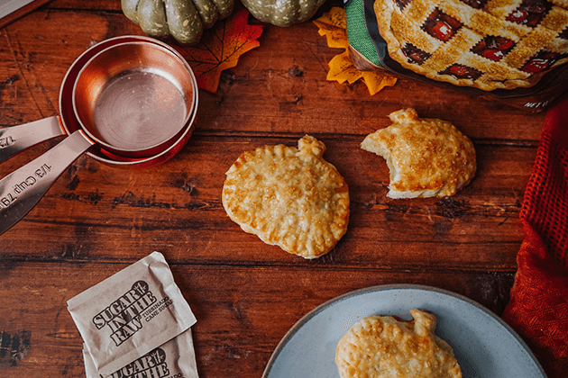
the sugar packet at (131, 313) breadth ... 0.066 metres
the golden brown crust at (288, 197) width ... 0.079 metres
